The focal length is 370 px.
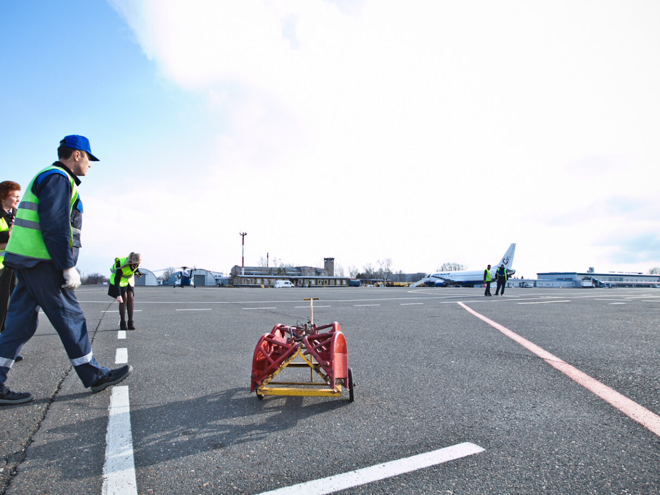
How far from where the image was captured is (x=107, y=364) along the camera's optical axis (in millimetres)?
4268

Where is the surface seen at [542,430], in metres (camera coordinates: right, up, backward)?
(1.47, -1.29, -2.65)

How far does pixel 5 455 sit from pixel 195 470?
3.83ft

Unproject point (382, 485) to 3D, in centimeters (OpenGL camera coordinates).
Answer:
(27, -124, -191)

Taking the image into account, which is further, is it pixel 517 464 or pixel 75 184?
pixel 75 184

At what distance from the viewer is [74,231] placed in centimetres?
329

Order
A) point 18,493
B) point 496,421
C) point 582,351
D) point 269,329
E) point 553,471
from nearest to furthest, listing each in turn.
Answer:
point 18,493, point 553,471, point 496,421, point 582,351, point 269,329

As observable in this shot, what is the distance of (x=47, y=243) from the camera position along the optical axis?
293 centimetres

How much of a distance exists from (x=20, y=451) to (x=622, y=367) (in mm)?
5676

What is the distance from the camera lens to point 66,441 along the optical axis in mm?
2272

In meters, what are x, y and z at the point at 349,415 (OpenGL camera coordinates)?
(0.15, -1.33, -2.91)

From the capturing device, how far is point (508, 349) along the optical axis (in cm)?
544

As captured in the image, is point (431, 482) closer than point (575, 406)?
Yes

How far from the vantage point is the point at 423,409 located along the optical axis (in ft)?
9.91

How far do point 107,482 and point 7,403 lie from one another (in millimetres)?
1770

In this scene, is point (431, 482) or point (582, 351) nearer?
point (431, 482)

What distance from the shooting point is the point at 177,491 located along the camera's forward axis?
5.87ft

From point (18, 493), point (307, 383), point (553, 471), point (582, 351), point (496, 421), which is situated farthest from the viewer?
point (582, 351)

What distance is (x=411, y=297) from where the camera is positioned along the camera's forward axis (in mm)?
19880

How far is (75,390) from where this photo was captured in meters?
3.27

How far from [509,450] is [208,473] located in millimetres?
1819

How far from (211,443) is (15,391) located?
2277mm

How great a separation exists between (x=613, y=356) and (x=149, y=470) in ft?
17.9
